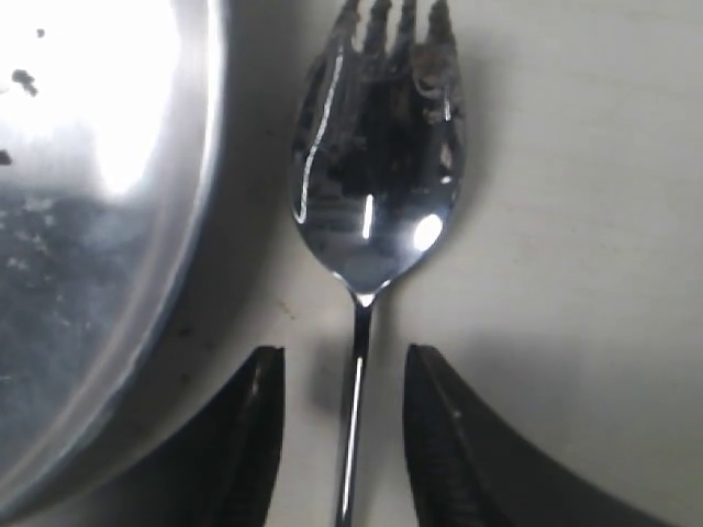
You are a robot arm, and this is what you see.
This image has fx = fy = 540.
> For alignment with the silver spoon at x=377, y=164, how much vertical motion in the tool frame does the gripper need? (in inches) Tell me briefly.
1.9 in up.
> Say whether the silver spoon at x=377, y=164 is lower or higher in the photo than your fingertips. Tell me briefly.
The silver spoon at x=377, y=164 is higher in the photo.
